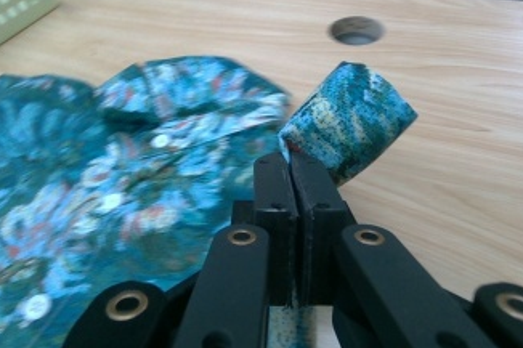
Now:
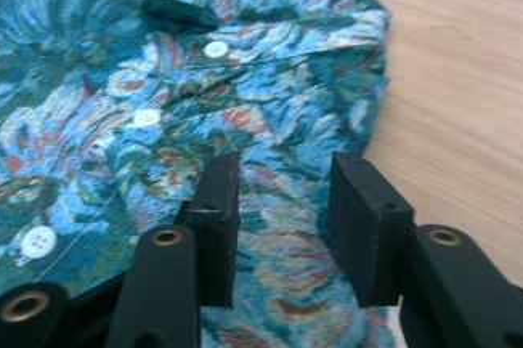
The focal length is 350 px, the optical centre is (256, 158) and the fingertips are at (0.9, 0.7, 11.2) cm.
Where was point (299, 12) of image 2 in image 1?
[219, 103]
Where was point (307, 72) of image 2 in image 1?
[228, 149]
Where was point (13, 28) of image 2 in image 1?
[6, 146]
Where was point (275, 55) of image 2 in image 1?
[205, 139]
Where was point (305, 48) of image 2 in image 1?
[226, 131]
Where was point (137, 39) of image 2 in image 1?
[101, 141]
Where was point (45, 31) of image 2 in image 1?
[31, 145]
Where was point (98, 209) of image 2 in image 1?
[81, 274]
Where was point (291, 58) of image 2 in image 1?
[216, 140]
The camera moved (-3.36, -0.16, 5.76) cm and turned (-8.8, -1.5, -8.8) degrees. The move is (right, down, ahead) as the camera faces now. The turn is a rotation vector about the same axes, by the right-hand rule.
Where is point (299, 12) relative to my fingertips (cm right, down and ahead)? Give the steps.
Match in image 1: (219, 103)
Lens distortion: small
With the camera's turn undone = (219, 103) rotated by (8.8, 1.5, 8.8) degrees = (240, 42)
Parallax in x = 240 − 299 = -59 px
Pixels from centre = 240 − 256 = -16 px
Depth = (focal length × move right − pixels from centre × move ahead) ÷ parallax = (350 × (-3.36) − (-16) × 5.76) ÷ (-59) = (-1176 − (-92.16)) ÷ (-59) = -1083.84 ÷ (-59) = 18.4 cm
Right of the camera = (x − centre x) × depth ÷ focal length = (299 − 256) × 18.4 ÷ 350 = 2.3 cm
Down from the camera = (y − centre y) × depth ÷ focal length = (12 − 158) × 18.4 ÷ 350 = -7.7 cm
Offset = (right, down, depth) − fingertips = (2.3, -7.7, 18.4) − (0.9, 0.7, 11.2) = (1.4, -8.4, 7.2) cm
Between the fingers? no
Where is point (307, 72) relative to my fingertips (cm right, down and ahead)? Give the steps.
Match in image 1: (228, 149)
Lens distortion: small
With the camera's turn undone = (228, 149) rotated by (8.8, 1.5, 8.8) degrees = (243, 91)
Parallax in x = 243 − 307 = -64 px
Pixels from centre = 243 − 256 = -13 px
Depth = (focal length × move right − pixels from centre × move ahead) ÷ parallax = (350 × (-3.36) − (-13) × 5.76) ÷ (-64) = (-1176 − (-74.88)) ÷ (-64) = -1101.12 ÷ (-64) = 17.2 cm
Right of the camera = (x − centre x) × depth ÷ focal length = (307 − 256) × 17.2 ÷ 350 = 2.5 cm
Down from the camera = (y − centre y) × depth ÷ focal length = (72 − 158) × 17.2 ÷ 350 = -4.2 cm
Offset = (right, down, depth) − fingertips = (2.5, -4.2, 17.2) − (0.9, 0.7, 11.2) = (1.6, -4.9, 6.0) cm
Between the fingers? no
